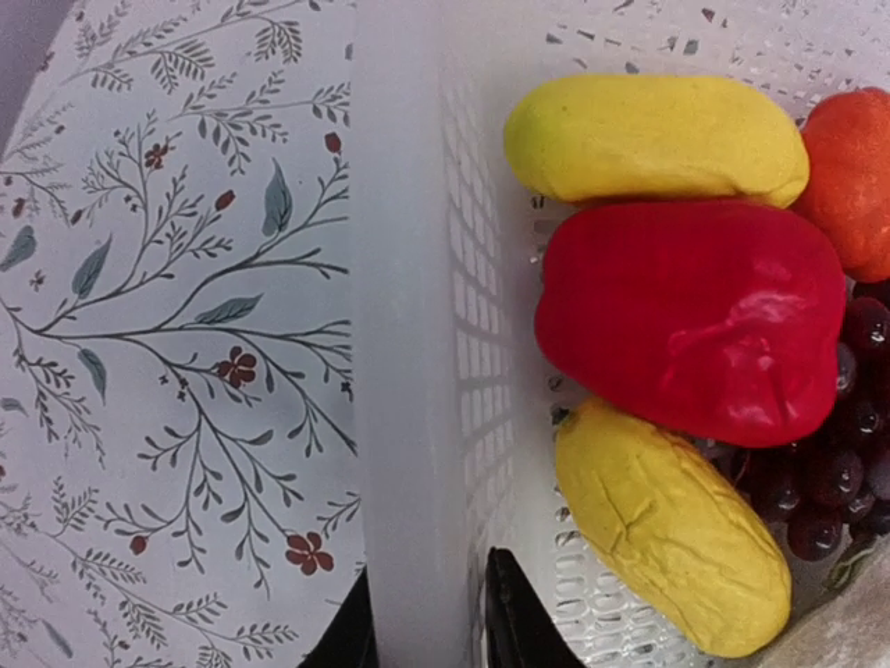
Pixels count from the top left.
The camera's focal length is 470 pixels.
<question>Does the red pepper lie left or right of the jaws?</question>
<answer>Right, no doubt.</answer>
<question>The gripper tips — how far from the orange pumpkin?</question>
<answer>I'd put it at 0.166 m.</answer>
<question>Would you say the basket at (x=419, y=145) is less than 0.2 m from the gripper's fingertips? Yes or no?</question>
<answer>yes</answer>
<question>What's the approach-axis offset to the red pepper from the fingertips?</question>
<answer>About 0.032 m.</answer>
<question>Self-check: in my camera frame, up or down to aim at the red pepper?</question>
<answer>Nudge it up.</answer>
